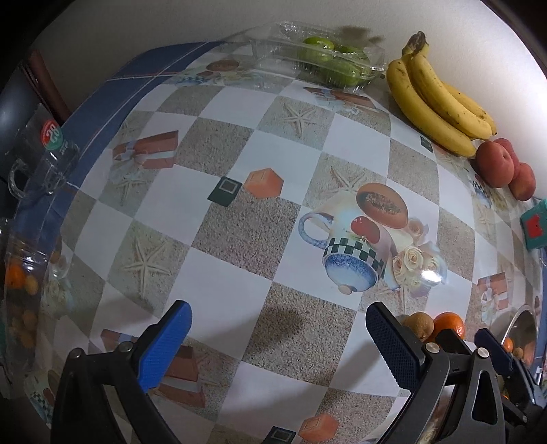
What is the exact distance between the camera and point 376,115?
200 millimetres

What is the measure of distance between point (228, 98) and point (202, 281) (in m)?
0.20

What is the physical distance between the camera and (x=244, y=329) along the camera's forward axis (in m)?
0.13

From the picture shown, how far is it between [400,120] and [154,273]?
0.32m

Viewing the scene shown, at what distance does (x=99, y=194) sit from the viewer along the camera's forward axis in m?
0.16

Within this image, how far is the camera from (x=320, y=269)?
14.8cm

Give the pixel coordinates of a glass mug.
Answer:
[44, 160]

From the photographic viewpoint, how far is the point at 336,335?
135mm

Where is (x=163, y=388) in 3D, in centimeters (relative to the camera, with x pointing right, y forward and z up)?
(-8.7, 11.4, -11.4)

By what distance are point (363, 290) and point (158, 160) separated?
0.706 ft

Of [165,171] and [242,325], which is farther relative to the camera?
[165,171]

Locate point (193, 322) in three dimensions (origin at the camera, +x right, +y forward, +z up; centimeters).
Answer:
(-5.9, 13.3, -5.8)

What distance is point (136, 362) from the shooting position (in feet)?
0.18

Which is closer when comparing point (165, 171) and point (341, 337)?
point (341, 337)

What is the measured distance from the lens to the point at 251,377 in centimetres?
12.3

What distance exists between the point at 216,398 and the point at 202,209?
145mm

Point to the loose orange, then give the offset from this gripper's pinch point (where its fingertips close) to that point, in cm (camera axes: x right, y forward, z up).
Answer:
(449, 324), offset (13.1, -2.1, -2.9)

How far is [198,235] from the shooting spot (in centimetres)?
15.1

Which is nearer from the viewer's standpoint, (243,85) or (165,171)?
(165,171)
